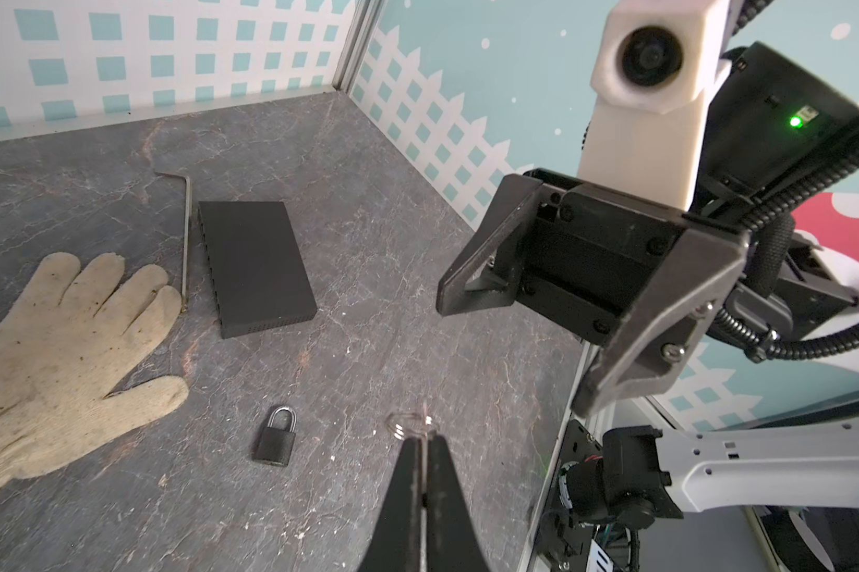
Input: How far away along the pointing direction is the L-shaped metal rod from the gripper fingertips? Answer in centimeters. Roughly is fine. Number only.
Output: 32
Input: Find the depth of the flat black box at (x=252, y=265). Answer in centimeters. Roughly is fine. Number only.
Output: 41
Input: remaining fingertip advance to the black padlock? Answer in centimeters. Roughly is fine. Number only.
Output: 17
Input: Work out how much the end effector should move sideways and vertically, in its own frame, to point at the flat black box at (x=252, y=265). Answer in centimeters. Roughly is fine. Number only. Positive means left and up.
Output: 19, -10
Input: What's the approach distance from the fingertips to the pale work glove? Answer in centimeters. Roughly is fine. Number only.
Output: 17
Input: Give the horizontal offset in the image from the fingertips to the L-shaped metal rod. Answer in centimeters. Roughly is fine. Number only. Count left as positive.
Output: 27
